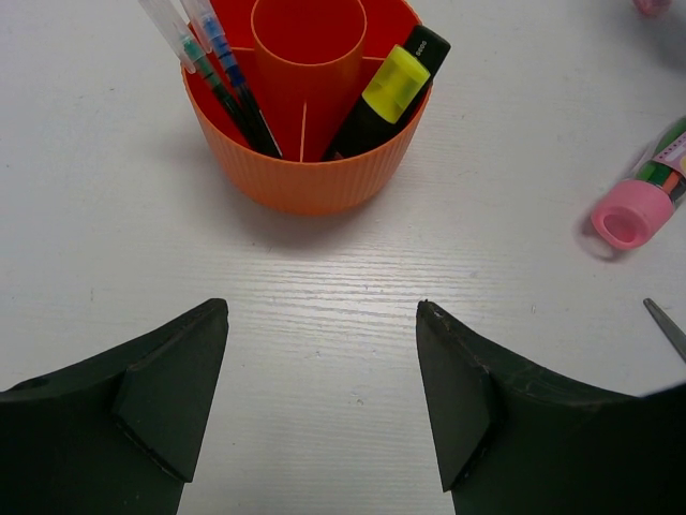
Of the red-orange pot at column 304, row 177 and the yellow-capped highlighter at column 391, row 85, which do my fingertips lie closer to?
the red-orange pot
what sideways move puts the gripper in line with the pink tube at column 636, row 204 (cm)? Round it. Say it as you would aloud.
right twenty-one centimetres
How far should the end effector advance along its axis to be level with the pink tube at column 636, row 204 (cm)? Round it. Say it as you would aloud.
fourteen centimetres
